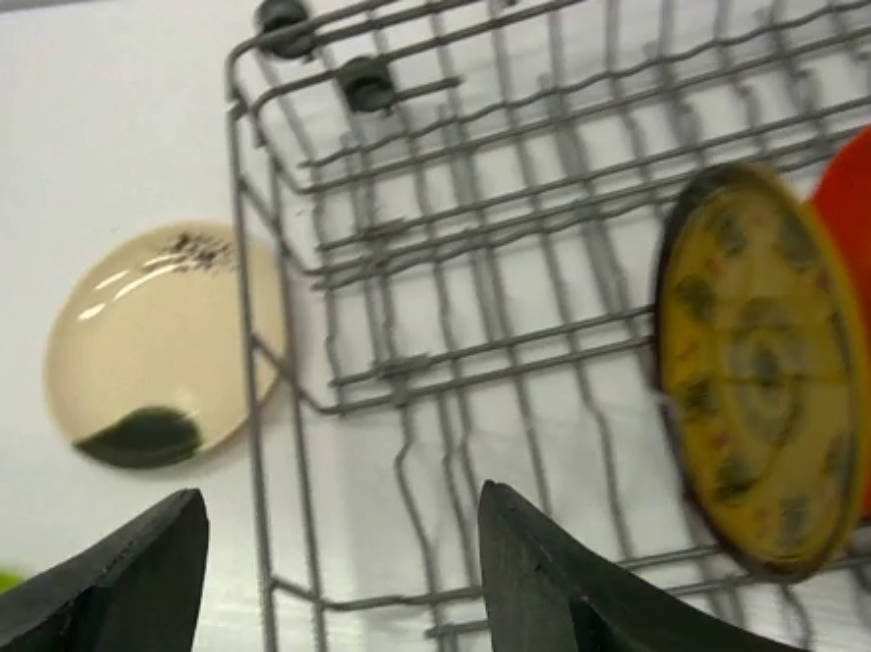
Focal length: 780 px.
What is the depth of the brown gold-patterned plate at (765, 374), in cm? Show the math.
Real span ≈ 14.5 cm
Opposite edges: (722, 165), (805, 576)
Span in the image = sqrt((805 - 722)^2 + (576 - 165)^2) = 419 px
Depth = focal length * real span / span in the image = 780 * 14.5 / 419 = 27.0 cm
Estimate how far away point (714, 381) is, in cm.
32.0
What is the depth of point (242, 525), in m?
0.387
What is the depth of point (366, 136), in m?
0.452
